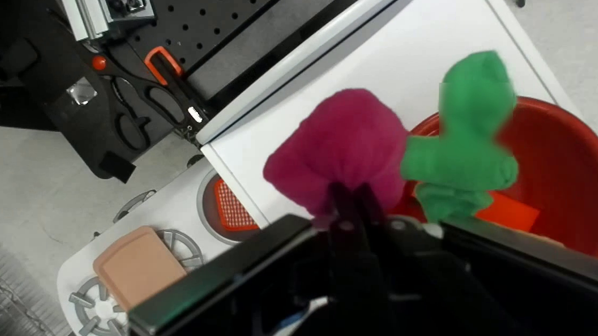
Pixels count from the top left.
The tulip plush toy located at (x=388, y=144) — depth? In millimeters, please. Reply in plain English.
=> From the viewpoint of this photo, the tulip plush toy located at (x=388, y=144) is 162 mm away.
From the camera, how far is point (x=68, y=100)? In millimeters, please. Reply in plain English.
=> The depth of point (x=68, y=100) is 460 mm.
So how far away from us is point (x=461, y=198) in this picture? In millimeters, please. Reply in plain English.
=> Point (x=461, y=198) sits 162 mm from the camera.
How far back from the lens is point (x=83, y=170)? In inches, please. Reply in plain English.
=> In this image, the depth of point (x=83, y=170) is roughly 47.9 in.
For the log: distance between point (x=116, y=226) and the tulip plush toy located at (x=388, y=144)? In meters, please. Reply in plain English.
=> Point (x=116, y=226) and the tulip plush toy located at (x=388, y=144) are 0.710 m apart.
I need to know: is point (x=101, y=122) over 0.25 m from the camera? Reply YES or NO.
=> YES.
